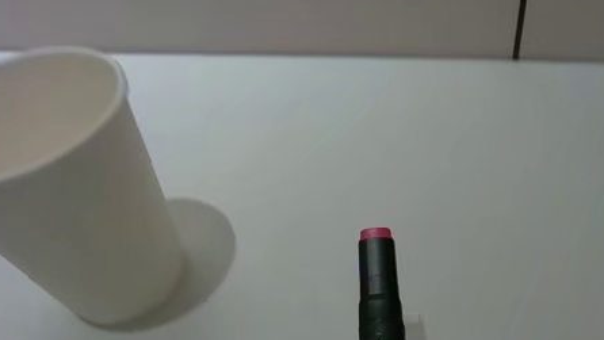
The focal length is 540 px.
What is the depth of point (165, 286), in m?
0.272
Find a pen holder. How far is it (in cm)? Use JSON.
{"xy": [69, 187], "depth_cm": 19.8}
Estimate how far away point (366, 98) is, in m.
0.374
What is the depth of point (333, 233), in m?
0.295
